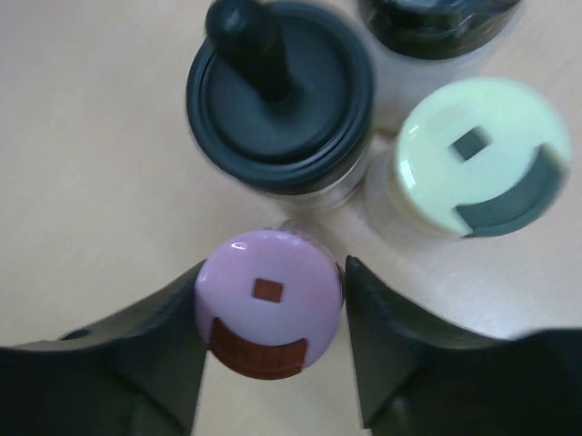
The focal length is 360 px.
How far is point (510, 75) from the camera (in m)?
0.20
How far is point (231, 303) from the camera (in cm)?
11.3
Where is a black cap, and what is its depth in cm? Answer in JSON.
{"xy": [279, 90], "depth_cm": 10.3}
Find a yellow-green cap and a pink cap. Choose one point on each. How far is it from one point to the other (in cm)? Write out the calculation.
Yellow-green cap: at (484, 149), depth ≈ 10.2 cm
Pink cap: at (267, 292), depth ≈ 11.1 cm
Gap in the image plane ≈ 7.6 cm
Depth gap = 11.1 − 10.2 = 0.9 cm
Total distance = √(gap in the image plane² + depth gap²) = √(7.6² + 0.9²) = 7.7 cm
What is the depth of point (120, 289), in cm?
23.9
